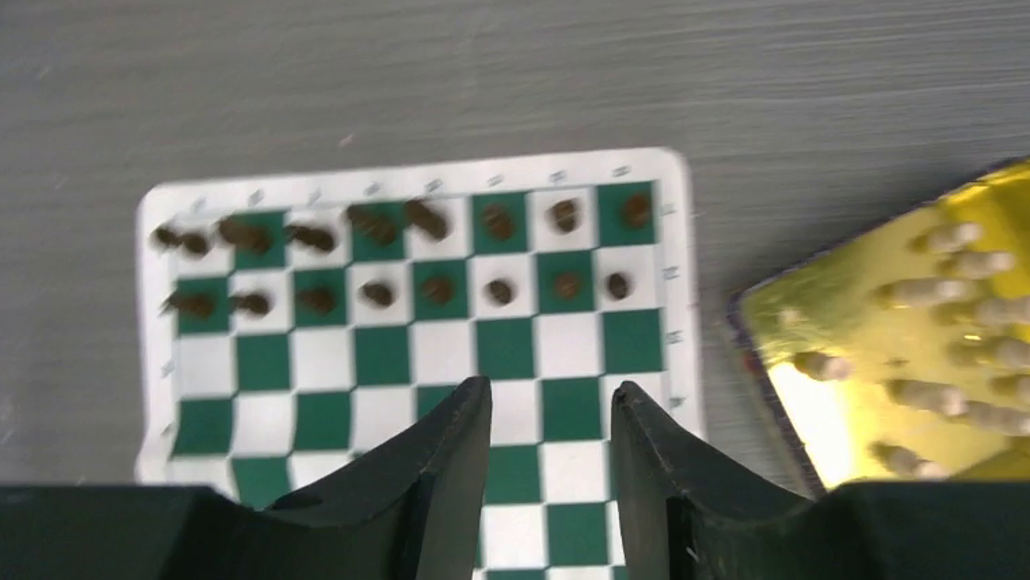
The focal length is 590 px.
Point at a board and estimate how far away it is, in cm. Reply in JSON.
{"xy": [285, 388], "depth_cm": 35.5}
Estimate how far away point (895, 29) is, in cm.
34.2
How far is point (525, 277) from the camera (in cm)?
34.9
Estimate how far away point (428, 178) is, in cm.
35.4
